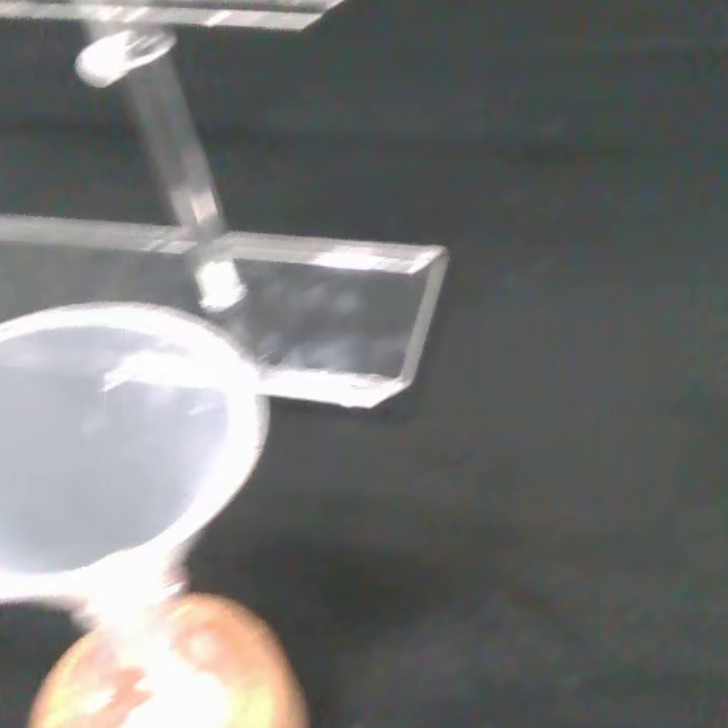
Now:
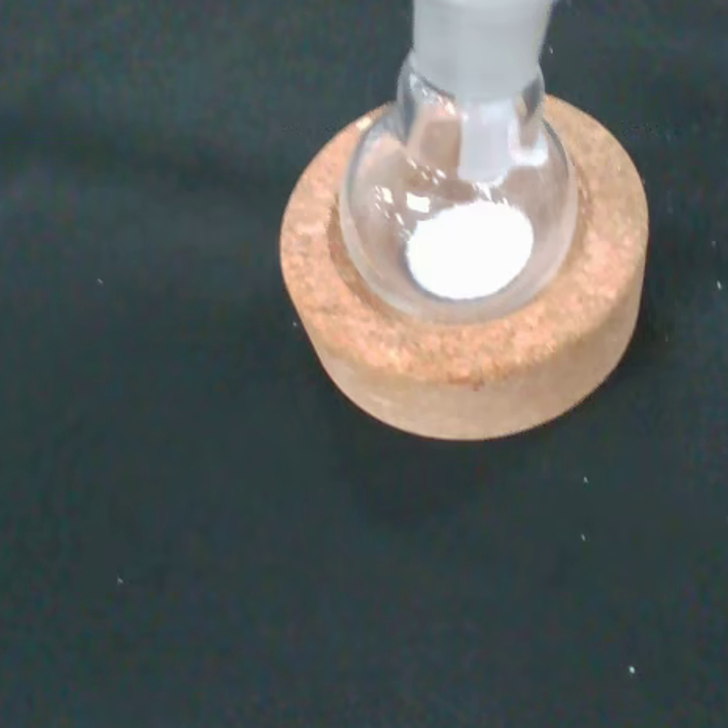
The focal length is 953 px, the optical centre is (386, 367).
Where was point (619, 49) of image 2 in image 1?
[287, 547]
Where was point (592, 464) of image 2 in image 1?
out of view
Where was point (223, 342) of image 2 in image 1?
out of view
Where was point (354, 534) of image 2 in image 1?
out of view
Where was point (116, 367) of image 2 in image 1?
out of view
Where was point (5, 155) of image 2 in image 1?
out of view
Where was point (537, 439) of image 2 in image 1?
out of view
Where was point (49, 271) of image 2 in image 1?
out of view
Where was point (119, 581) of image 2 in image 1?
out of view
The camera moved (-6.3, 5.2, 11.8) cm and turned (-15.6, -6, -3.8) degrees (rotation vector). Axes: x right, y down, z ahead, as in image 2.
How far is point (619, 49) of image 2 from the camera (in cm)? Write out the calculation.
In image 1: (287, 547)
Lens distortion: small
Corrected for the turn = (287, 547) rotated by (15.6, 6, 3.8) degrees = (385, 281)
Parallax in x = 385 - 619 = -234 px
Pixels from centre = 385 - 386 = -1 px
Depth = (focal length × move right - pixels from centre × move ahead) / parallax = (953 × (-6.3) - (-1) × 11.8) / (-234) = (-6003.9 - (-11.8)) / (-234) = -5992.1 / (-234) = 25.6 cm
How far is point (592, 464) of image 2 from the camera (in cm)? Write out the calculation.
In image 1: out of view, so can't triangulate
Estimated depth ≈ 20.3 cm
